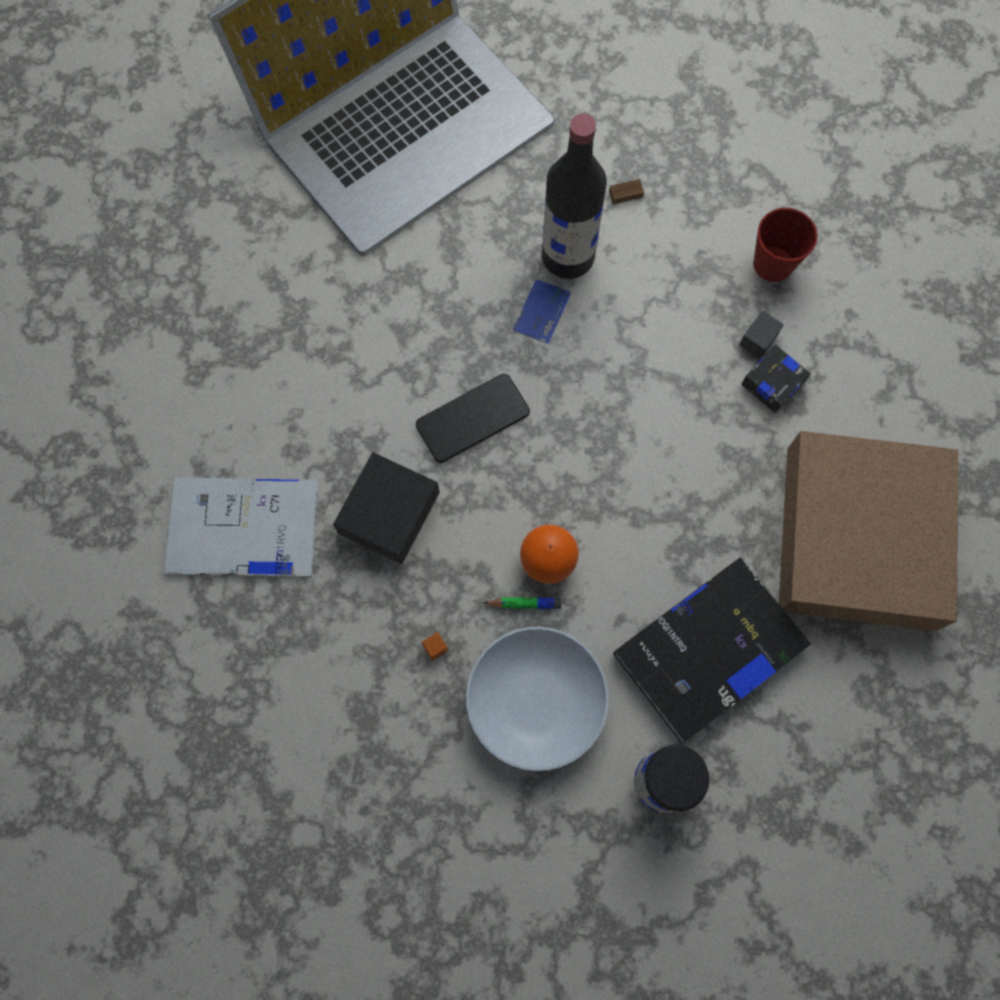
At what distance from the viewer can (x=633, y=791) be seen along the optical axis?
134.2 cm

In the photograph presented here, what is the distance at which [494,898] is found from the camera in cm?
130.8

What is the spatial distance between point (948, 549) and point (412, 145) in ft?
3.022

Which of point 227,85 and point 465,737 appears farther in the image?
point 227,85

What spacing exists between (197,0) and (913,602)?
135.6 centimetres

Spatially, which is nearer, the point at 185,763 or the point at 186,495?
the point at 185,763

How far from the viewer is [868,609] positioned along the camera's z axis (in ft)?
4.374

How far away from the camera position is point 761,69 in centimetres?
163.6

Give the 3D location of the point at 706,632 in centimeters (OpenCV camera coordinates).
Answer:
(25.8, 16.6, 137.0)

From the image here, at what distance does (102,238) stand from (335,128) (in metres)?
0.369

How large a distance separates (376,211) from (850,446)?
2.387ft

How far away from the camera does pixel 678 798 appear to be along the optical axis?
4.046ft

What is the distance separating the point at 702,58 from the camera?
5.387 feet

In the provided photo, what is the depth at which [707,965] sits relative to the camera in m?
1.286

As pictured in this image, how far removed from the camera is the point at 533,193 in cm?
157.8

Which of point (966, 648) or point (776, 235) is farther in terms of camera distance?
point (776, 235)

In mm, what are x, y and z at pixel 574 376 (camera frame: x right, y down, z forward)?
(102, -169, 1497)
